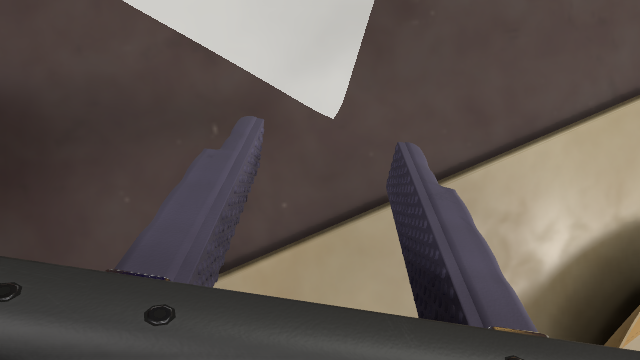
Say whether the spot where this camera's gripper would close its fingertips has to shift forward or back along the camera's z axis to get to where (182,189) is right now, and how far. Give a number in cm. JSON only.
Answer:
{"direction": "back", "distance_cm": 7.9}

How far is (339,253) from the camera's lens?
28.8cm

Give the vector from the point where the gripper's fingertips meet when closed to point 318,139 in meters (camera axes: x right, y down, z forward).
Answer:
(-0.004, -0.014, 0.085)

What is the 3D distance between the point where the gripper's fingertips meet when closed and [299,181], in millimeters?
87

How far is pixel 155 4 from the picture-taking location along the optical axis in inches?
10.66

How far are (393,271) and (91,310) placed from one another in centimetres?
24.4

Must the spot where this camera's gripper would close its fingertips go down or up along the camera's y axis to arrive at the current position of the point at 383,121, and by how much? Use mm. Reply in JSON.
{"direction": "up", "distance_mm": 27}

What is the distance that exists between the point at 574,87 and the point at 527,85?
0.036 meters

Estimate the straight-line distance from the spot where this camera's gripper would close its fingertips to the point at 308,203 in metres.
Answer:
0.092

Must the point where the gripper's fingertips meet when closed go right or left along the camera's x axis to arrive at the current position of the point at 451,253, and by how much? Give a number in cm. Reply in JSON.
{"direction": "right", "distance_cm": 3.3}

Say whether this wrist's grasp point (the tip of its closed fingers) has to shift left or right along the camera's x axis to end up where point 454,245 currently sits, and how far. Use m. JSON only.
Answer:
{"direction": "right", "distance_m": 0.035}

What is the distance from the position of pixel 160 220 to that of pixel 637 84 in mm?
353

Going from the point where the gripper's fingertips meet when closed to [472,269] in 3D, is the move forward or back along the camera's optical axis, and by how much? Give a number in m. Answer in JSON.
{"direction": "back", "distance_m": 0.091}

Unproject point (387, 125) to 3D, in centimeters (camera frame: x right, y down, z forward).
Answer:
(4.5, -3.6, 29.9)

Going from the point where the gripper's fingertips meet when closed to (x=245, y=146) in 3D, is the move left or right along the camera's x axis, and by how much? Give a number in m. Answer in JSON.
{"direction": "left", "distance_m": 0.031}

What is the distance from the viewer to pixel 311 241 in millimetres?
285

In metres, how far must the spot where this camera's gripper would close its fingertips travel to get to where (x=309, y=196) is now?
0.090

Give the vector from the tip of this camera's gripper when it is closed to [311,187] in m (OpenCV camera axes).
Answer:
(-0.009, 0.017, 0.086)

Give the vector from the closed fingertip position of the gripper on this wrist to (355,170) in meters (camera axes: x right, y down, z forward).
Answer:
(0.020, 0.006, 0.090)

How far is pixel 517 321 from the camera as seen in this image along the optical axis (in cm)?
10.0
